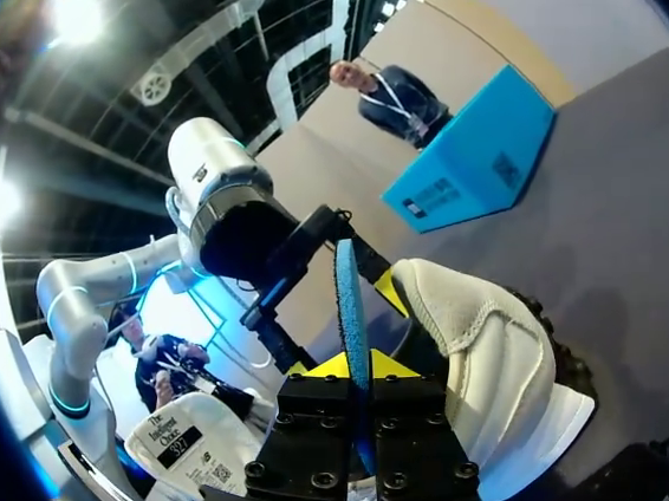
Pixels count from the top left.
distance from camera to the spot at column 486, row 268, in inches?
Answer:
Approximately 9.8 inches
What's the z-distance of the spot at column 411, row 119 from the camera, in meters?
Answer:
Approximately 1.191 meters
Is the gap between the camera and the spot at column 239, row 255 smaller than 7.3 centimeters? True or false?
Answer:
False
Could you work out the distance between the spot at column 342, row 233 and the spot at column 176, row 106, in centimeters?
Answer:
Approximately 507.7 centimeters
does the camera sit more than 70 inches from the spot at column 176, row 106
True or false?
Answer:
True
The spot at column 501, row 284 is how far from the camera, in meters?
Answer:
Approximately 0.205 meters
